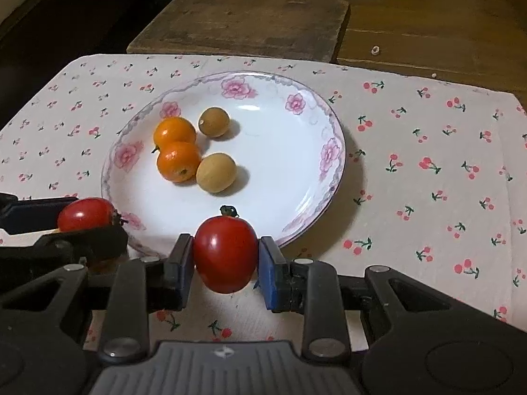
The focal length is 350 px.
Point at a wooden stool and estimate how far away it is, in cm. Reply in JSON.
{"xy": [281, 25], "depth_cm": 40.8}
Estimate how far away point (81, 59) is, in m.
0.477
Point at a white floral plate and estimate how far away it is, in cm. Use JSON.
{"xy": [284, 140], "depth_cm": 28.1}
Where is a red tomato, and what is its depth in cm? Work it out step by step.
Location: (226, 254)
Endpoints: (200, 226), (250, 278)
Size in pixels = √((250 − 200)² + (278 − 226)²) = 72 px
True size ≈ 3.0 cm
Distance = focal length × true size ÷ size in pixels = 350 × 3.0 ÷ 72 = 14.6 cm
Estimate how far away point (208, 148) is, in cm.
29.6
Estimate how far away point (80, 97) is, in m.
0.409
